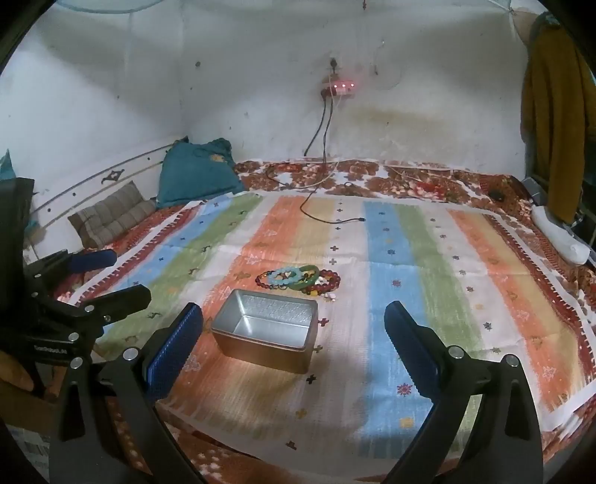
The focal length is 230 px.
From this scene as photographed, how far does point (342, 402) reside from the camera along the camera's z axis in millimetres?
242

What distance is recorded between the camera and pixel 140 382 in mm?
54

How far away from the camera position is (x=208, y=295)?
1.406 ft

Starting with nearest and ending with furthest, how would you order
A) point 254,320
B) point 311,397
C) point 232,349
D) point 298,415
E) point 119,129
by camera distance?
point 298,415 < point 311,397 < point 232,349 < point 254,320 < point 119,129

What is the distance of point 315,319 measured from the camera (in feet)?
1.045

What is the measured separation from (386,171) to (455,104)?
54.9 cm

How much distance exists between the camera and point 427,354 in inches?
2.67

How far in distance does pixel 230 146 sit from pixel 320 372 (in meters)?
1.283

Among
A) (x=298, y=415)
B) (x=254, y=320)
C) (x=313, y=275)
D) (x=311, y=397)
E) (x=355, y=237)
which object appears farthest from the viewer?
(x=355, y=237)

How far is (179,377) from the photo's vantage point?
0.269m

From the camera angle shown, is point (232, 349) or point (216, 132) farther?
point (216, 132)

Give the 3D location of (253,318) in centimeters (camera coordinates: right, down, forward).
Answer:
(-7.6, 13.0, 38.2)

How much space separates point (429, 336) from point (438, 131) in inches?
47.32

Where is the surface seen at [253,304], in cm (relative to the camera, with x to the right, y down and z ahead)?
(-7.3, 10.1, 36.9)

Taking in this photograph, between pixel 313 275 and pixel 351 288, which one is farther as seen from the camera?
pixel 313 275

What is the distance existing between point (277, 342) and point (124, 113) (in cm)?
125.3

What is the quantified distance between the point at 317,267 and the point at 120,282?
50.6 cm

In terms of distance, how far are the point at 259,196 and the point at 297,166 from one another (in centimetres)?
35.0

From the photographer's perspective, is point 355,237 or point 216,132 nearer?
point 355,237

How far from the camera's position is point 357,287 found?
0.442 metres

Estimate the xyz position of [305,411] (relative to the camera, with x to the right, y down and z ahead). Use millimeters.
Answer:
(11, 213, 233)

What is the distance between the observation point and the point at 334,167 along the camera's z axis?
3.532 ft

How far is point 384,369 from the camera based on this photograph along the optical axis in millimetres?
280
